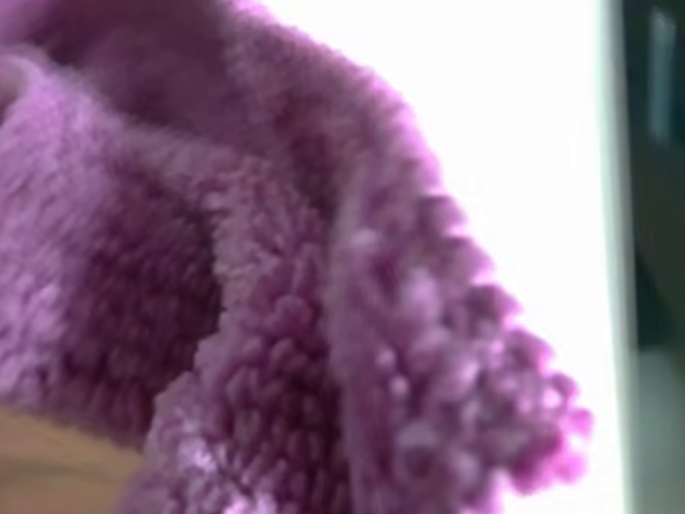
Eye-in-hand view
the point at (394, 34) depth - 10.8 inches
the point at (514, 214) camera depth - 14.3 inches
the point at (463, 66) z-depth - 11.4 inches
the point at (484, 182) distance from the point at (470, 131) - 1.6 inches
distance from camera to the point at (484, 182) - 13.5 inches
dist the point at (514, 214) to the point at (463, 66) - 4.5 inches
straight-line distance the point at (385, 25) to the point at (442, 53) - 1.3 inches
